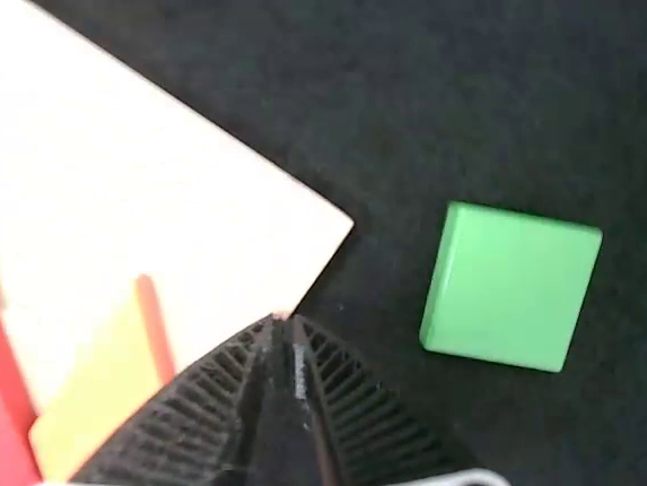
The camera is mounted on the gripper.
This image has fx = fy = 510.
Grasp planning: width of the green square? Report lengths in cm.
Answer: 3.7
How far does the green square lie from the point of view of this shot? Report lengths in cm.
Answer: 12.5
